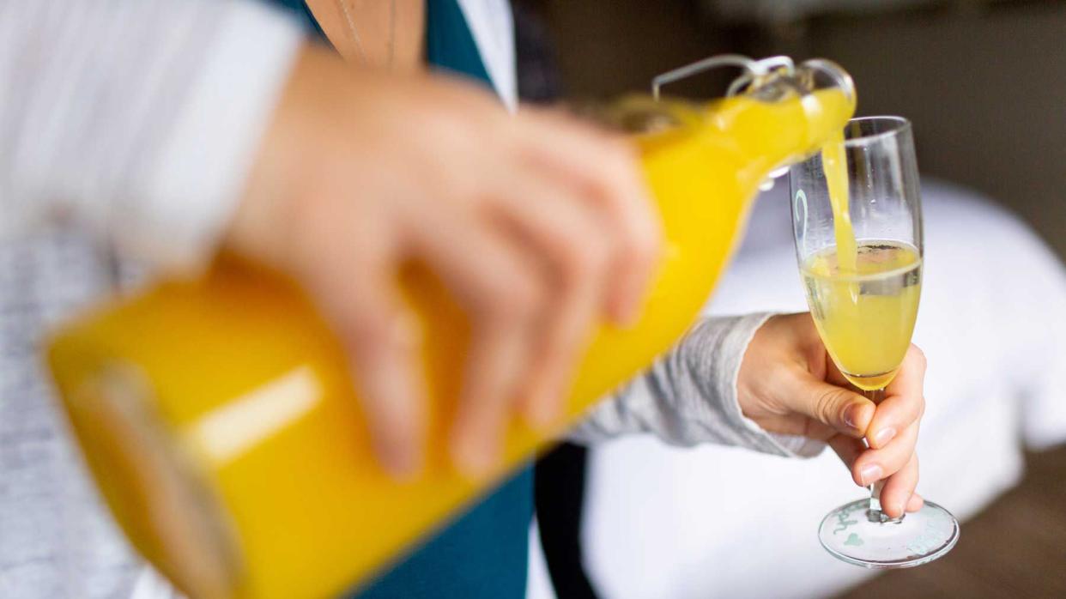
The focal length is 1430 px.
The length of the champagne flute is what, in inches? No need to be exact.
8 in
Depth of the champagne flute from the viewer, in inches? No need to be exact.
24 in
